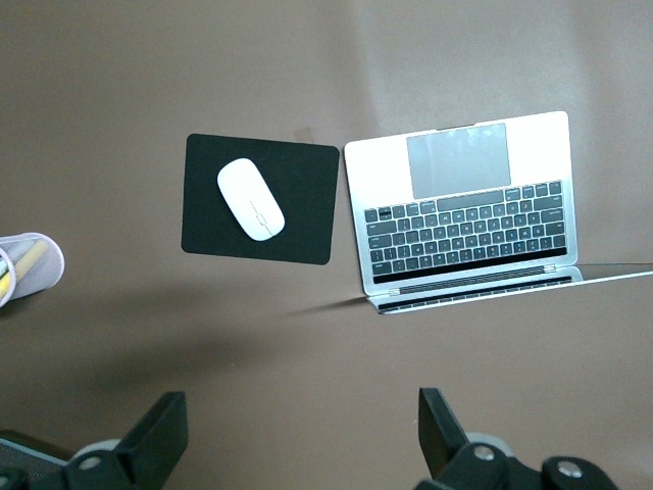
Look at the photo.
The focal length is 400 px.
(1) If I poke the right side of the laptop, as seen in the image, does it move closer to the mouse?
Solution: Yes
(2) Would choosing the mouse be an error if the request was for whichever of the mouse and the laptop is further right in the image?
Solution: Yes
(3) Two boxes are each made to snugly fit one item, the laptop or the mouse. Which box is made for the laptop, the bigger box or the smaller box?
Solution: The bigger box
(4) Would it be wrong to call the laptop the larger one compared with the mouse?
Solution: No
